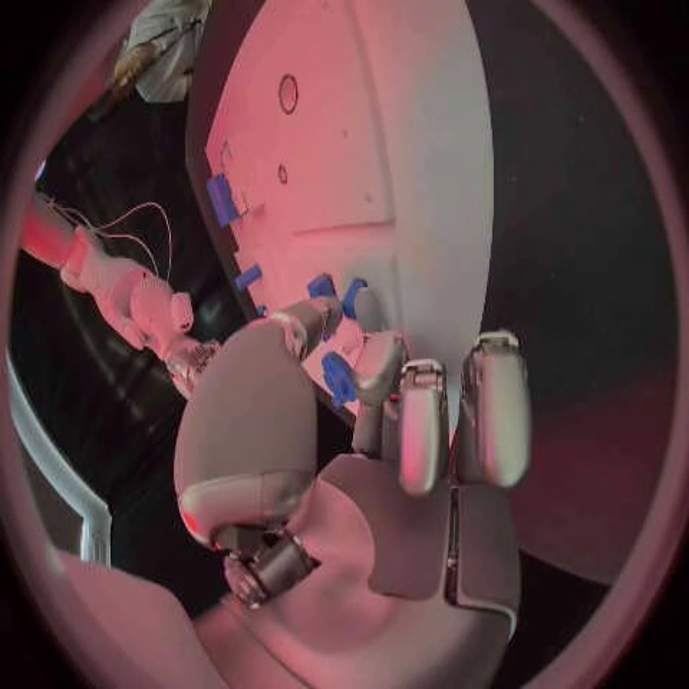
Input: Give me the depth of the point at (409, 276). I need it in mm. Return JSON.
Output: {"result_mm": 108}
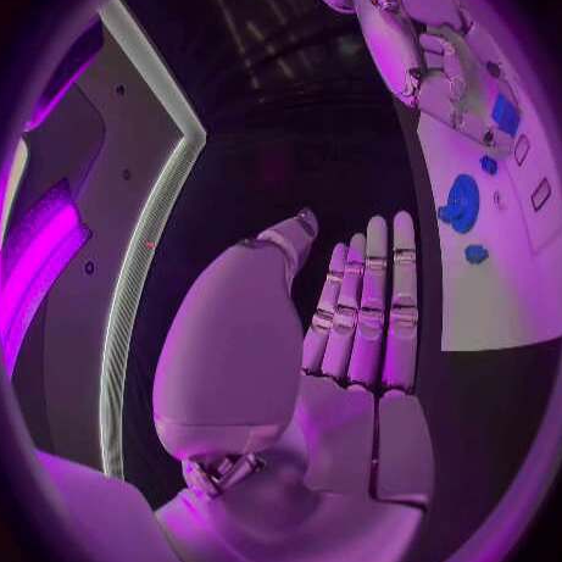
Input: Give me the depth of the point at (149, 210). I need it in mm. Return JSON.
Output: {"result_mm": 1197}
